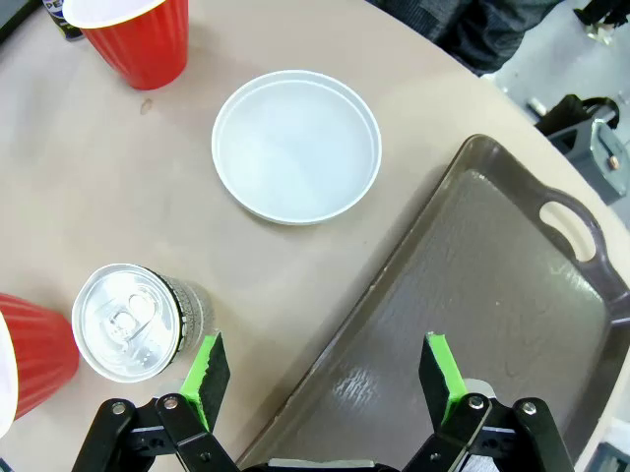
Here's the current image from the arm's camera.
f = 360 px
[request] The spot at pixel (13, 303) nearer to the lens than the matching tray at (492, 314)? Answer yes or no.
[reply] yes
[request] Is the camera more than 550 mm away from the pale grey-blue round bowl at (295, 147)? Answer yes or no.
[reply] no
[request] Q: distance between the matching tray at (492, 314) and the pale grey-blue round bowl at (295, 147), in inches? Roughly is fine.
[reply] The distance is about 8 in.
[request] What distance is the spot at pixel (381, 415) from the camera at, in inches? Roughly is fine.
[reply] Estimated at 10 in.
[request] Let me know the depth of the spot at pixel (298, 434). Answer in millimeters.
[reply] Maybe 236 mm.
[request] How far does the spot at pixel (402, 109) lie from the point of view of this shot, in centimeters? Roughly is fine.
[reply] The spot at pixel (402, 109) sits about 30 cm away.
